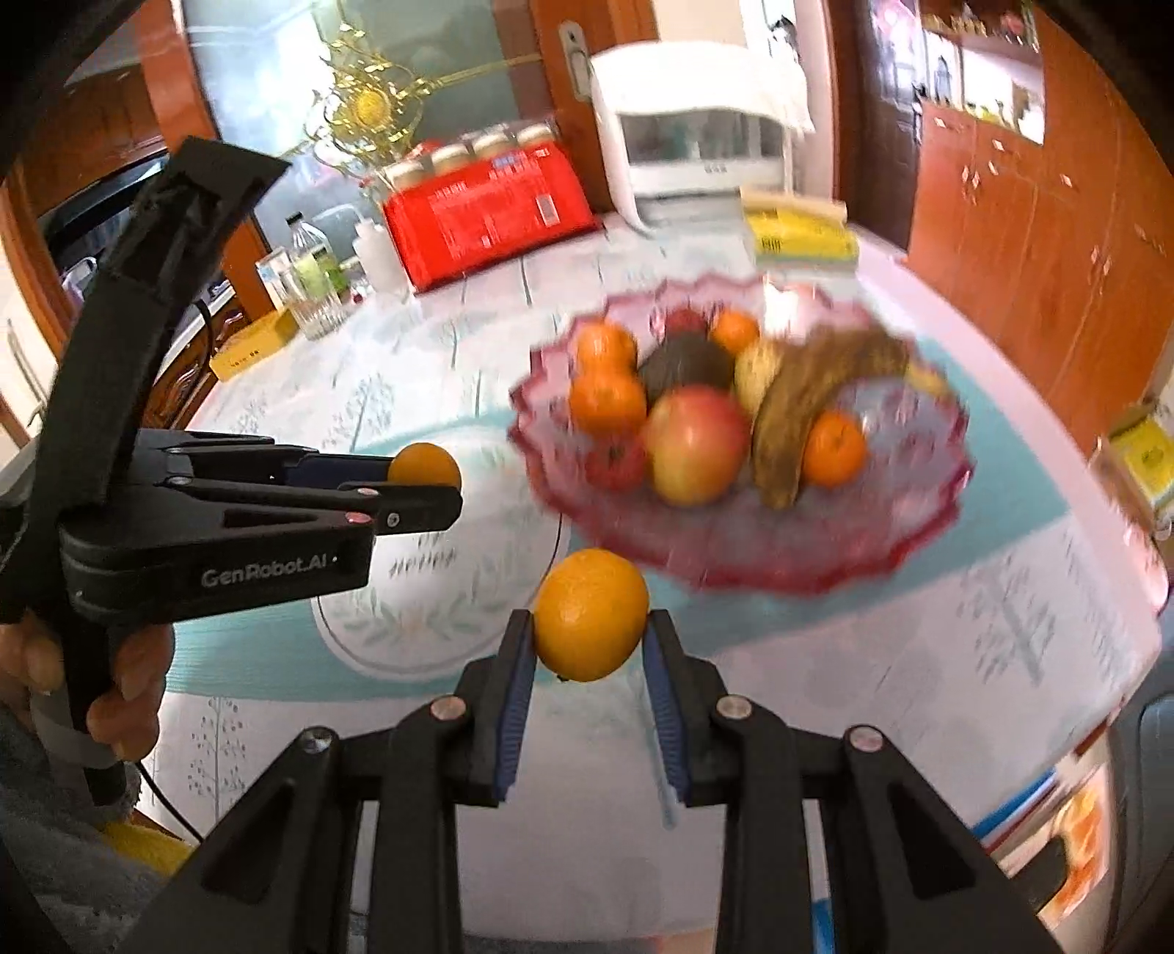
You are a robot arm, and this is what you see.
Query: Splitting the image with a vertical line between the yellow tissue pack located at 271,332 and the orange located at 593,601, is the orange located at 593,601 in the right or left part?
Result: right
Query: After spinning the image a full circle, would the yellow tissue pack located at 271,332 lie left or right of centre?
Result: left
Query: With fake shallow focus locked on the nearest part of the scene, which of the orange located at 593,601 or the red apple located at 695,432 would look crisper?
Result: the orange
